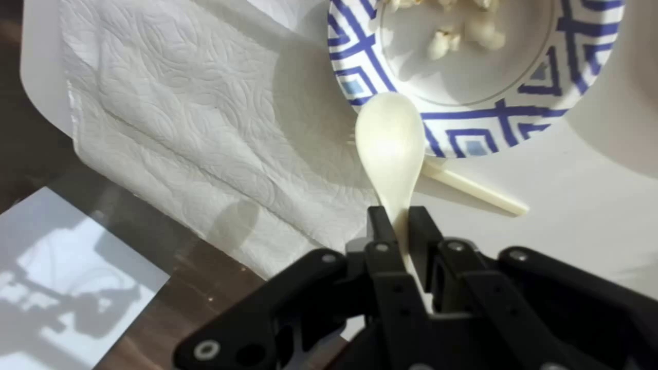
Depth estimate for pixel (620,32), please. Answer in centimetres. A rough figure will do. 21 cm
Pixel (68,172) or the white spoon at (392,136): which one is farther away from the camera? pixel (68,172)
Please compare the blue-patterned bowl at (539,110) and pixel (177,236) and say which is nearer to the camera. the blue-patterned bowl at (539,110)
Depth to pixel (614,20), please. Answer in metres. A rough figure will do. 0.18 m
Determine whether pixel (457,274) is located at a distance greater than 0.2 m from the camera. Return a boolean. false
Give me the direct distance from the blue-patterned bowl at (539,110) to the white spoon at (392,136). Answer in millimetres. 103 mm
